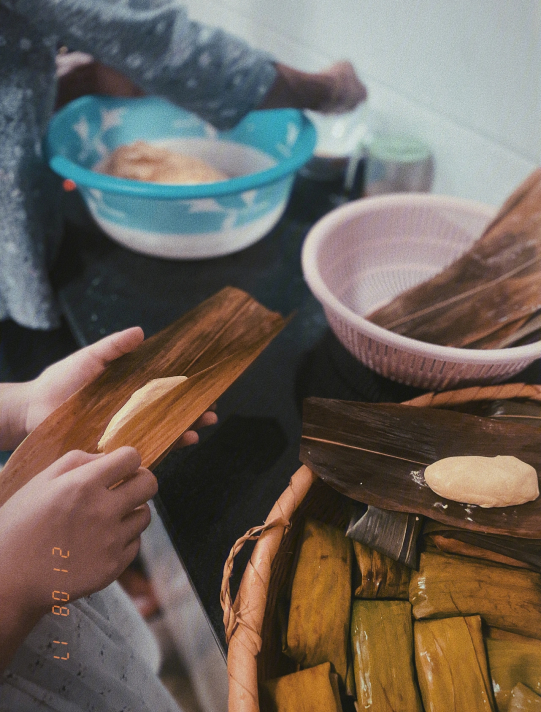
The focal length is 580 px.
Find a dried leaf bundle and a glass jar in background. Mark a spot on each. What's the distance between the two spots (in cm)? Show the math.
Dried leaf bundle: at (320, 599), depth ≈ 41.7 cm
Glass jar in background: at (397, 165), depth ≈ 77.5 cm
Difference in the image plane ≈ 44.8 cm
Depth difference = 77.5 - 41.7 = 35.8 cm
Total distance = √(difference in the image plane² + depth difference²) = √(44.8² + 35.8²) = 57.3 cm
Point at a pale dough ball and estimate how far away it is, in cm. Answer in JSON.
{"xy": [157, 165], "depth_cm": 71.0}
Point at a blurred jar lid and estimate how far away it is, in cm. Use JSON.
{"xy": [398, 149], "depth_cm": 78.7}
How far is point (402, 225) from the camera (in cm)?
67.0
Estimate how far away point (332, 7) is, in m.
0.82
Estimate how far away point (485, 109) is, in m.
0.70
